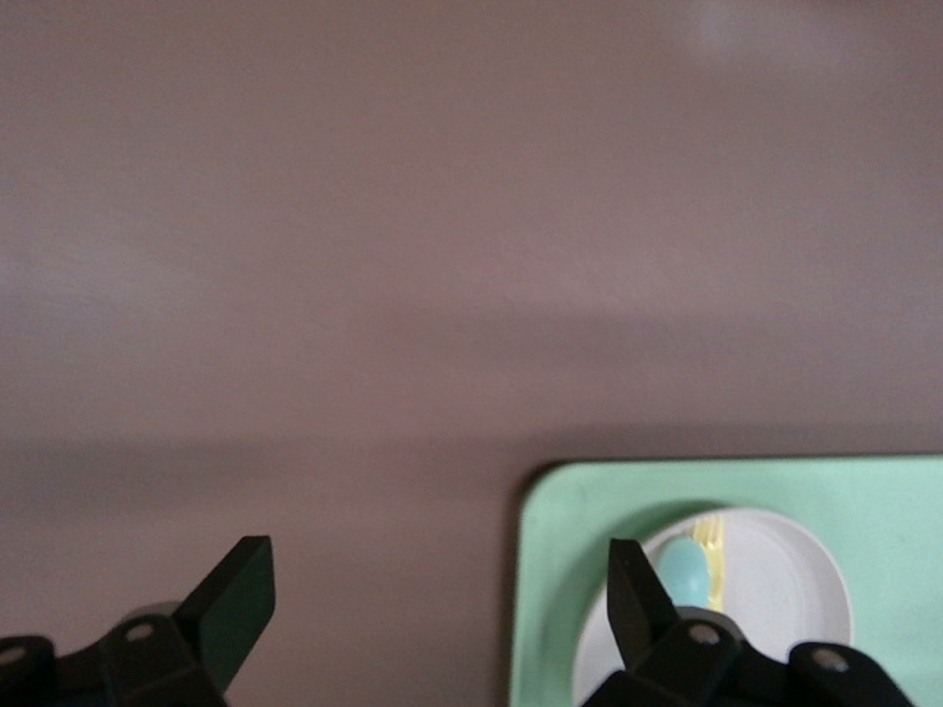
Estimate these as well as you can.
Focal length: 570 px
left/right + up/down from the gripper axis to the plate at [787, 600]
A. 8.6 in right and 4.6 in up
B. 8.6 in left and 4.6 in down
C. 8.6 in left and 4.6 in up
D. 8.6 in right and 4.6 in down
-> D
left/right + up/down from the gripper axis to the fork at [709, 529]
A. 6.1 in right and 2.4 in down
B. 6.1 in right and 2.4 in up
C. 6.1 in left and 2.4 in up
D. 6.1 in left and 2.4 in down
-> A
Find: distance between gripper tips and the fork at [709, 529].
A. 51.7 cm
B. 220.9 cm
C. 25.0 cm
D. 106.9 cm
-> C
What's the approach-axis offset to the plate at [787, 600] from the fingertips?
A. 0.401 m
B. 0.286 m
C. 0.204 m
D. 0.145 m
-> C
